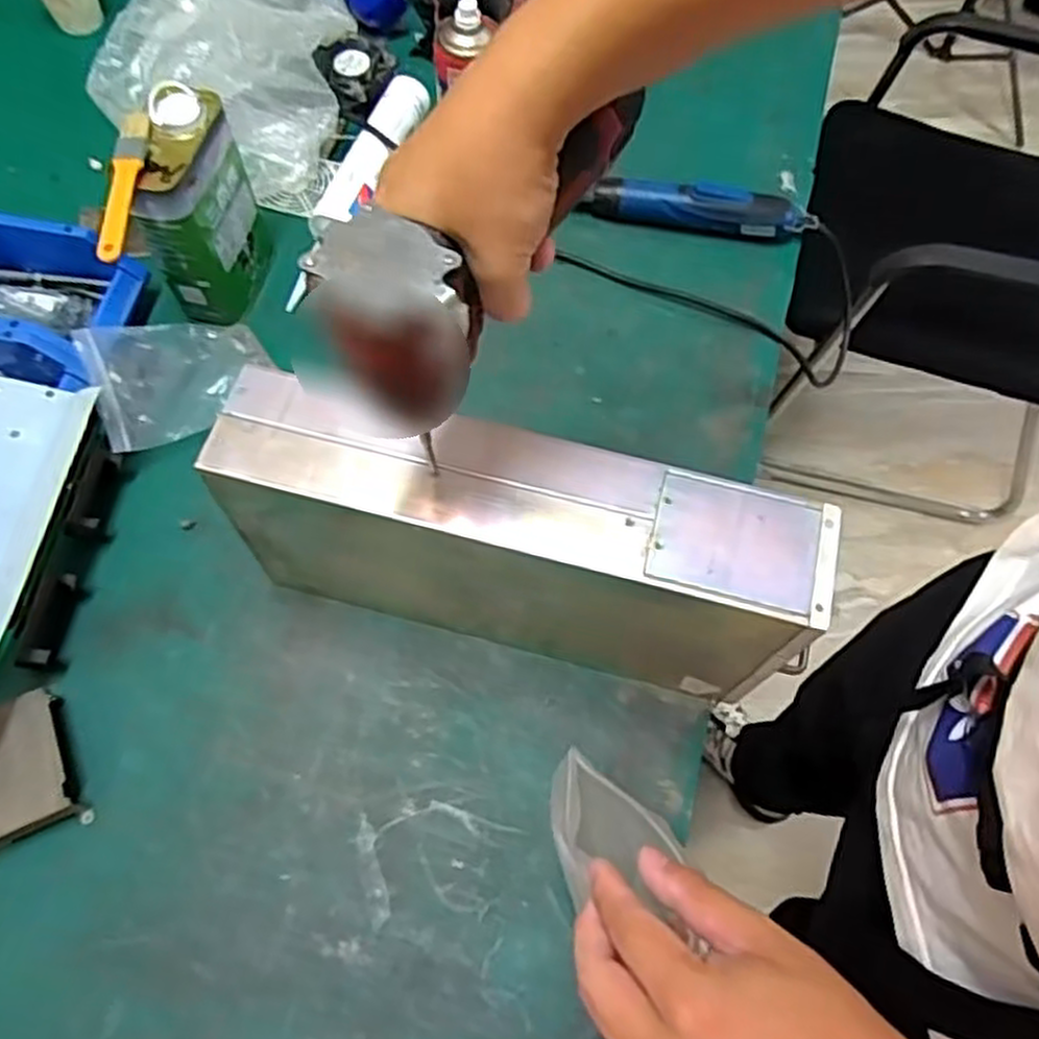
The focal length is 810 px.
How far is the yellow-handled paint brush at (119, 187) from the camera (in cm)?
63.8
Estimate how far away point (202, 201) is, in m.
0.707
